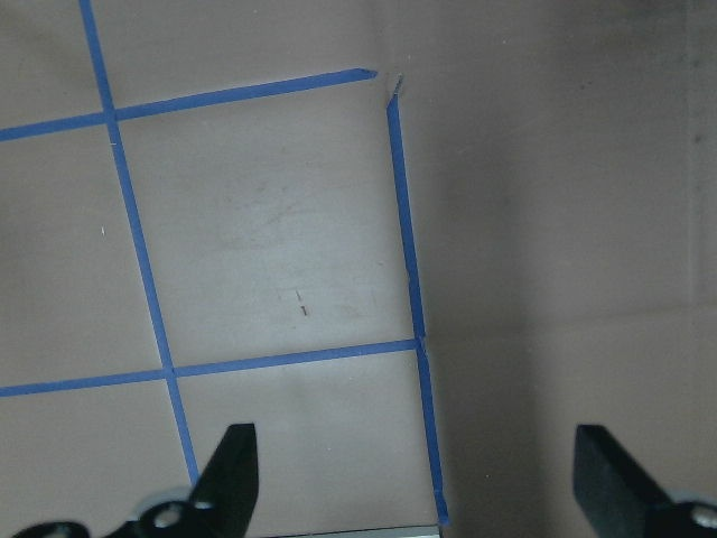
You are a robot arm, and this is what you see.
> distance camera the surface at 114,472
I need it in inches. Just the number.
20.5
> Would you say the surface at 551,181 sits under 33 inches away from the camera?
yes
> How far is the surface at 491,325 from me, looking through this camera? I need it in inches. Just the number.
18.5
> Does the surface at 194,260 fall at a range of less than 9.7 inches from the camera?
no
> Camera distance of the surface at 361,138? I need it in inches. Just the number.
17.4
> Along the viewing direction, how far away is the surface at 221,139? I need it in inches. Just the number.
17.6
